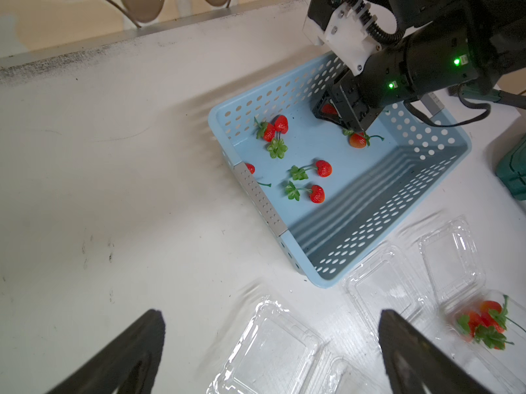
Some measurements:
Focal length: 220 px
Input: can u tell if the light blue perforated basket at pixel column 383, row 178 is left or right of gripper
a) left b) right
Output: b
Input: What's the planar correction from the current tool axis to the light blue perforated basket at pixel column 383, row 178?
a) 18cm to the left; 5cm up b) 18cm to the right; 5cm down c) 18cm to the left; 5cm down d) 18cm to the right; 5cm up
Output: b
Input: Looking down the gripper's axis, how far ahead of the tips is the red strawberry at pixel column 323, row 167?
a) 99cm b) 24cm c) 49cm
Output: b
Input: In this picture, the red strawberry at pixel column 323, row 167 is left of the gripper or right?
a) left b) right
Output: b
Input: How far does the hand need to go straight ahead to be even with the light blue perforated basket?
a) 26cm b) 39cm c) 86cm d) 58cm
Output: a
